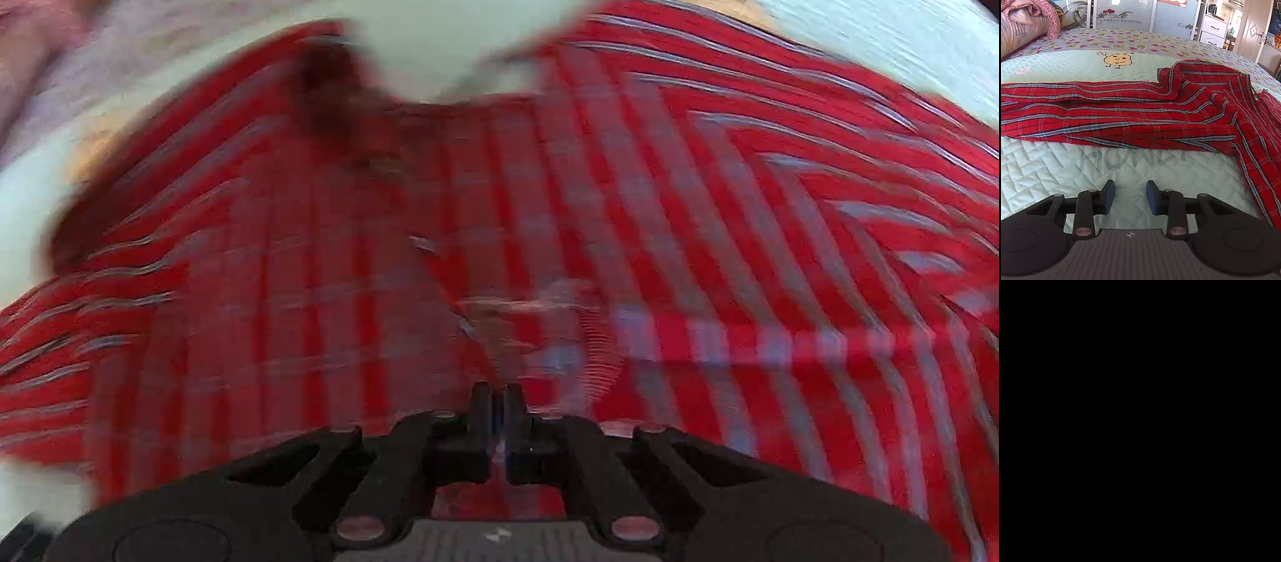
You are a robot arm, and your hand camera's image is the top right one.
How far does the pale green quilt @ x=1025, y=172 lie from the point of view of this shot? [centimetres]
13.5 cm
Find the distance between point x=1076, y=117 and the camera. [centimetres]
17.7 cm
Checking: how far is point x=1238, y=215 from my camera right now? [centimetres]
6.2 cm
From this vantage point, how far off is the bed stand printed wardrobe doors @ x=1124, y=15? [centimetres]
141.5 cm
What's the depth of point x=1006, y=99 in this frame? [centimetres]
16.5 cm
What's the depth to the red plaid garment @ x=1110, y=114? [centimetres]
19.0 cm
